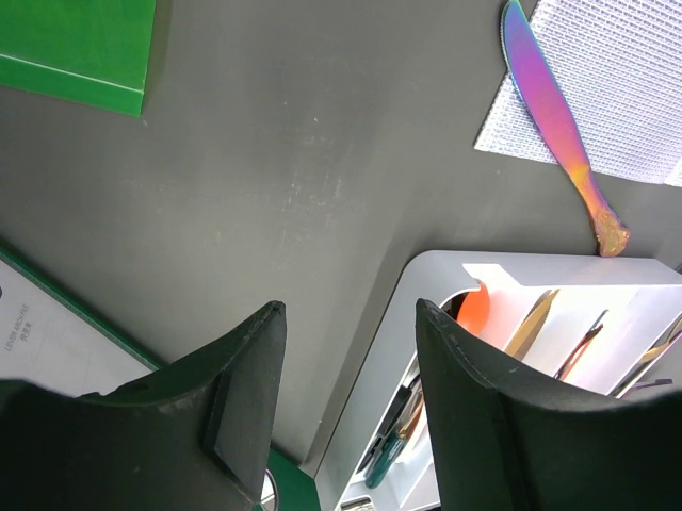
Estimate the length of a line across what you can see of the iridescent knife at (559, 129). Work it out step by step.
True span ≈ 2.0 cm
Edges: (542, 137), (575, 122)
Apparent span = √((575 − 542)² + (137 − 122)²) = 36 px
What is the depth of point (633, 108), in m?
0.234
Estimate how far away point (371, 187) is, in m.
0.203
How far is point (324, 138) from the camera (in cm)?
18.0
